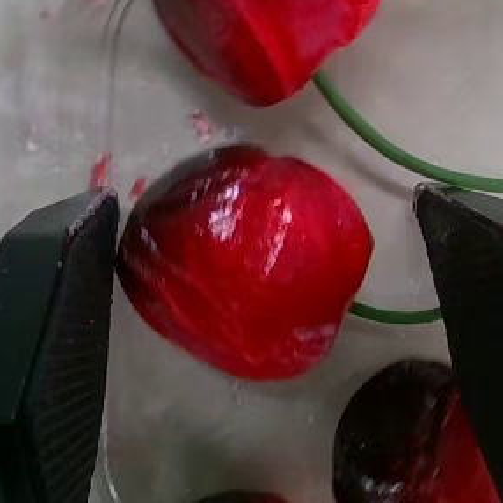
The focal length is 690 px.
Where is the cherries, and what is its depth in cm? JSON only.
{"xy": [243, 257], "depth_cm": 8.1}
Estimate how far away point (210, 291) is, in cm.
8.2
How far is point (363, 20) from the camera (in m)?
0.087
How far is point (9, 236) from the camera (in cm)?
8.8
